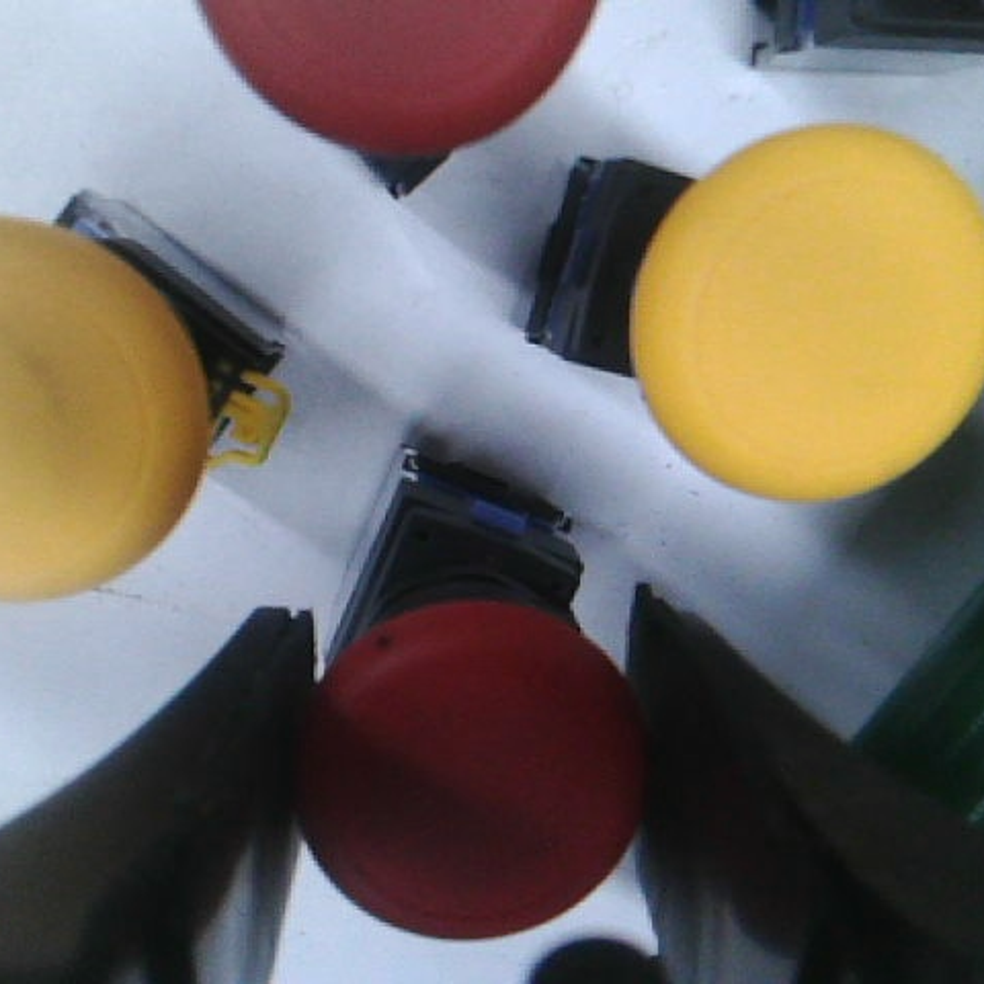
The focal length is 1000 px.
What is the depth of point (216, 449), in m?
0.141
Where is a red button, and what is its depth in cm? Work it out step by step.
Pixel: (472, 763)
Opposite edges: (300, 769), (644, 769)
Apparent size = 644 - 300 = 344 px
Actual size ≈ 3.8 cm
Distance = focal length × actual size / apparent size = 1000 × 3.8 / 344 = 11.0 cm
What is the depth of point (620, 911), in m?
0.204
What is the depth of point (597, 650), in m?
0.112
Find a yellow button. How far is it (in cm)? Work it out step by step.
Pixel: (818, 318)
Opposite edges: (816, 128), (816, 499)
Apparent size = 499 - 128 = 371 px
Actual size ≈ 3.8 cm
Distance = focal length × actual size / apparent size = 1000 × 3.8 / 371 = 10.2 cm
